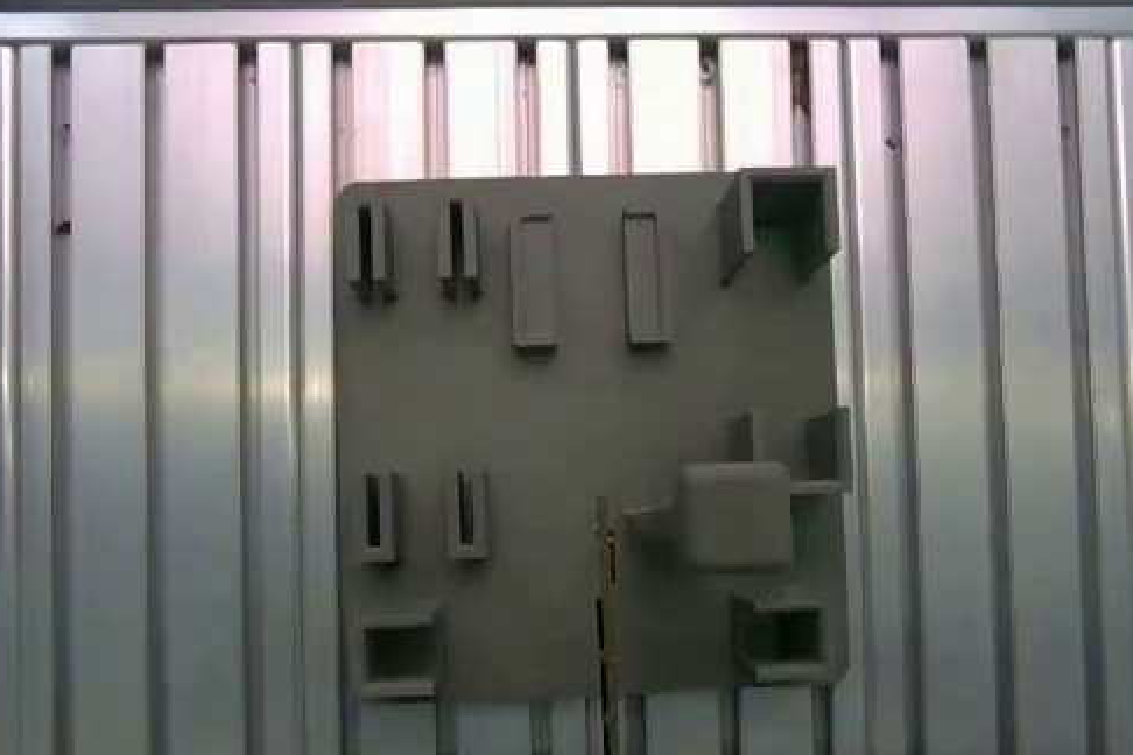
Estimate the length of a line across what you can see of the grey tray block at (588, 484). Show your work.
True size ≈ 21.3 cm
Opposite edges: (580, 180), (595, 690)
Size in the image = √((595 − 580)² + (690 − 180)²) = 510 px
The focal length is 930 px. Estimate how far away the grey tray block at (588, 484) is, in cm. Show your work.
Depth = focal length × true size ÷ size in the image = 930 × 21.3 ÷ 510 = 38.8 cm
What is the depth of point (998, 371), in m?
0.398
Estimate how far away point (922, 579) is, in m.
0.393
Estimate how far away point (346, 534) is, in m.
0.387
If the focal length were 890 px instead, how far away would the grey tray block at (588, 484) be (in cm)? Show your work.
Depth = focal length × true size ÷ size in the image = 890 × 21.3 ÷ 510 = 37.2 cm
